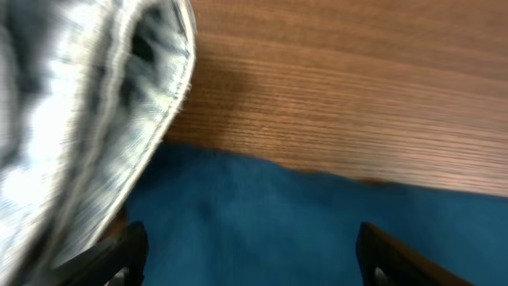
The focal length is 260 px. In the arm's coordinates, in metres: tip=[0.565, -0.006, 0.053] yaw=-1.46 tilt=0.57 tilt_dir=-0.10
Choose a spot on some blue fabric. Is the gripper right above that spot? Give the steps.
Blue fabric: at (251, 222)
Going straight down, the gripper lands at: (239, 209)
Gap right in the picture ~ 0.007 m
Gap up in the picture ~ -0.007 m
Picture right, in the arm's axes = (cos(yaw), sin(yaw)) = (cos(-1.46), sin(-1.46)) = (0.111, -0.994)
Picture up, in the arm's axes = (-sin(yaw), cos(yaw)) = (0.994, 0.111)
Move = gap right * picture right + gap up * picture up = 0.007 * (0.111, -0.994) + (-0.007) * (0.994, 0.111) = (-0.006, -0.008) m
New position = tip + move = (0.565, -0.006) + (-0.006, -0.008) = (0.559, -0.014) m
Length of the move = sqrt((-0.006)**2 + (-0.008)**2) = 0.010 m
Lined up (within 0.02 m)? 0.010 < 0.02, so yes
